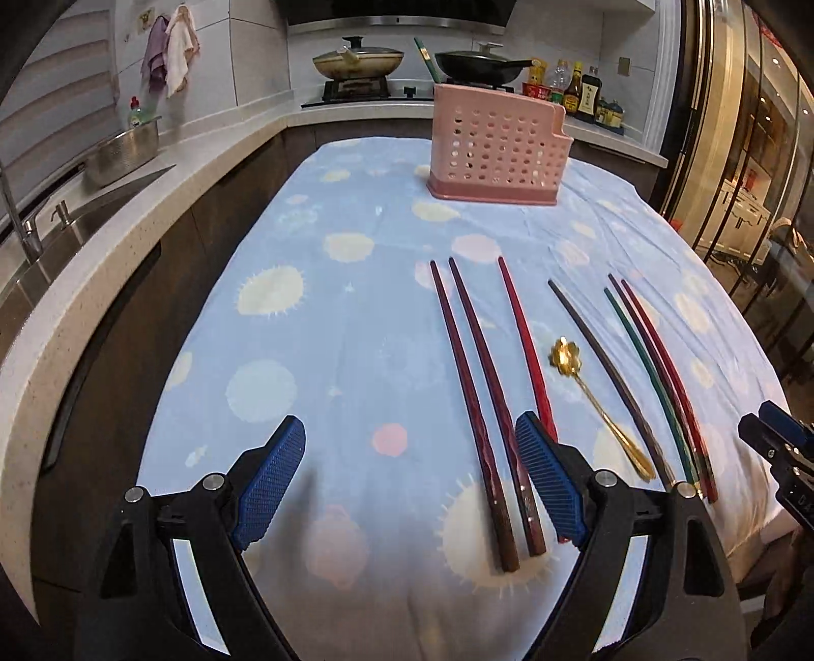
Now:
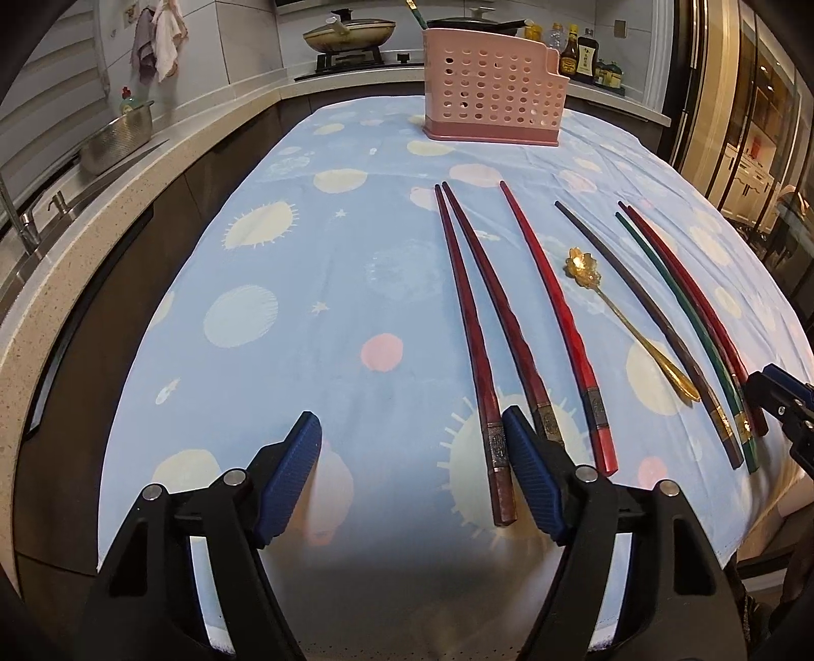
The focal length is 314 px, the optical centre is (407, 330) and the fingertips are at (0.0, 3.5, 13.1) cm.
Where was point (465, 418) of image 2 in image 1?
[457, 496]
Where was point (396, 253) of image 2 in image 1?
[402, 341]
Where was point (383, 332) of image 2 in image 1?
[391, 422]
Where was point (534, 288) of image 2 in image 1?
[521, 378]
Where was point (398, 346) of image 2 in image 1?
[404, 435]
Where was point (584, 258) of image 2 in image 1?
[568, 348]
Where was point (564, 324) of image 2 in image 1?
[544, 414]
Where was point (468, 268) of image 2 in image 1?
[467, 353]
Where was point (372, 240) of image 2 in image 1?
[380, 324]
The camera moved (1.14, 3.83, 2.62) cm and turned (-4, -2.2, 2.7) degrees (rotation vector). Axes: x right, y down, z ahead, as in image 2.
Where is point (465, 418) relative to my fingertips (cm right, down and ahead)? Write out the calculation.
Match in image 1: (457, 496)
Lens distortion: too large to triangulate
Estimated depth ~ 12.1 cm
Right of the camera ~ 2.3 cm
Down from the camera ~ 3.6 cm
From the fingertips = (right, down, depth) - fingertips = (2.3, 3.6, 12.1) - (0.0, 3.5, 13.1) = (2.3, 0.1, -1.0) cm
If I closed now, would that point be between the fingertips? maybe
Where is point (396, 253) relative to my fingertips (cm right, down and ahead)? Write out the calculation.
Match in image 1: (402, 341)
Lens distortion: small
Without the rotation = (402, 341) rotated by (4, 2.2, -2.7) degrees = (414, 319)
Shift in y = 319 - 253 = 66 px
Pixels from centre = 319 - 330 = -11 px
Depth = (focal length * move down - pixels from centre * move ahead) / shift = (314 * 3.83 - (-11) * 2.62) / 66 = (1202.62 - (-28.82)) / 66 = 1231.44 / 66 = 18.7 cm
Right of the camera = (x - centre x) * depth / focal length = (396 - 407) * 18.7 / 314 = -0.7 cm
Down from the camera = (y - centre y) * depth / focal length = (253 - 330) * 18.7 / 314 = -4.6 cm
From the fingertips = (right, down, depth) - fingertips = (-0.7, -4.6, 18.7) - (0.0, 3.5, 13.1) = (-0.7, -8.1, 5.6) cm
If I closed now, would that point be between the fingertips? no
